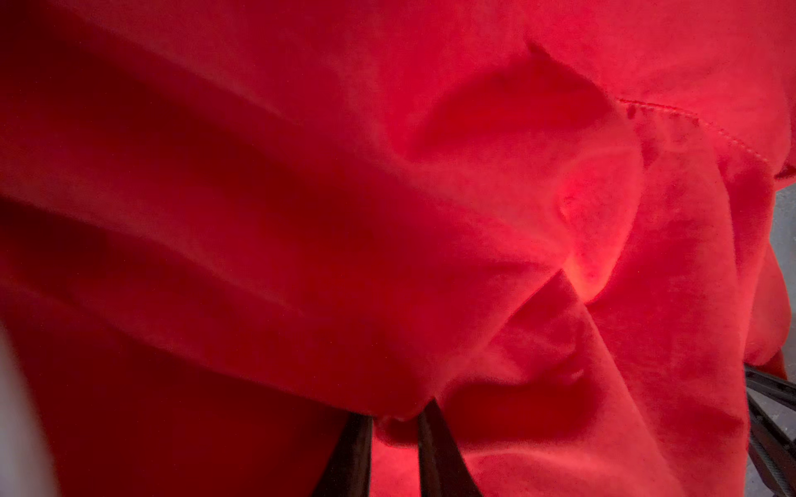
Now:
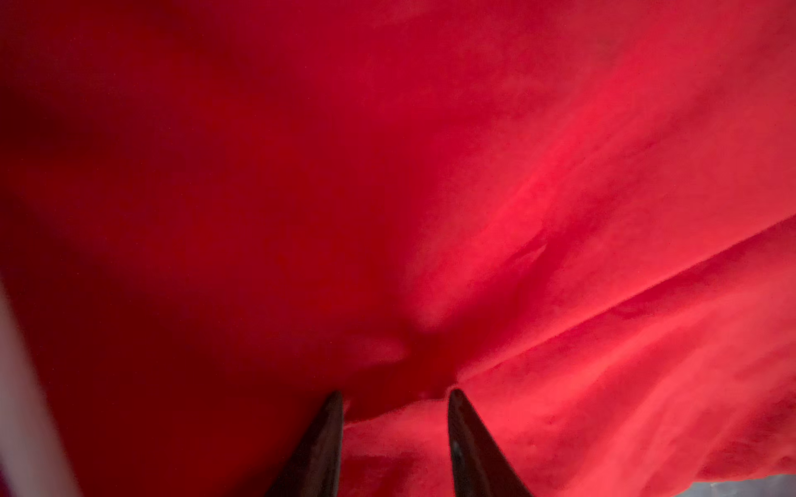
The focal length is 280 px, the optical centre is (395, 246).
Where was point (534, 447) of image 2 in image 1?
out of view
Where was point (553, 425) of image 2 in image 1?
out of view
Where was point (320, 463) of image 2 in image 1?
on the gripper
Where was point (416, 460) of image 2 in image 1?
out of view
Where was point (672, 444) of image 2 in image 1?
out of view
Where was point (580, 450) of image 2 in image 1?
out of view
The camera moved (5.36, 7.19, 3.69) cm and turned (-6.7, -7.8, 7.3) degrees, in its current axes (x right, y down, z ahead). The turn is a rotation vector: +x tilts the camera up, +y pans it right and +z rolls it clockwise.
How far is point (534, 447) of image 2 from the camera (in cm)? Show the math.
Same point in image 1: out of view, so can't triangulate
Depth by eye ≈ 12.6 cm
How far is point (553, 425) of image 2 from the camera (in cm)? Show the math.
Same point in image 1: out of view, so can't triangulate
Depth by eye ≈ 12.4 cm
